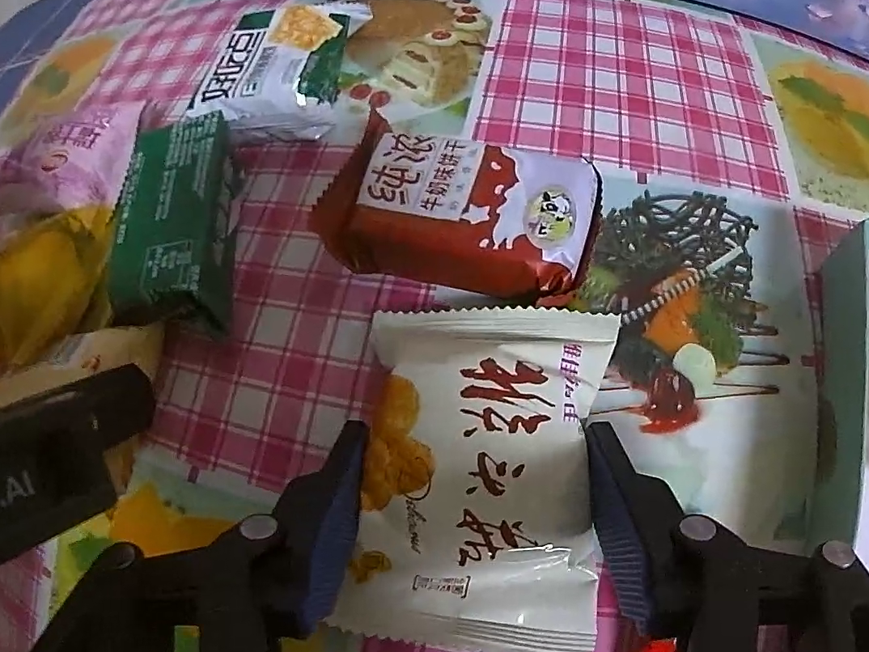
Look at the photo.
Q: Roughly how long would you say the red-brown biscuit pack seen at (472, 217) is?
1. 7.7 cm
2. 12.5 cm
A: 1
Q: How wide do my fingers need to spread to hold the red-brown biscuit pack seen at (472, 217)?
1. 4.5 cm
2. 2.9 cm
A: 1
Q: Distance from the pale green box seen at (848, 378) to the white snack packet seen at (492, 492)?
1. 10.3 cm
2. 16.8 cm
A: 1
Q: Between the green pack seen at (176, 225) and the white-and-green pack seen at (273, 71), what's closest to the camera?
1. the white-and-green pack
2. the green pack
A: 2
Q: Find which of the checked tablecloth seen at (633, 71) and the red-brown biscuit pack seen at (472, 217) lies farther from the camera.
1. the checked tablecloth
2. the red-brown biscuit pack
A: 1
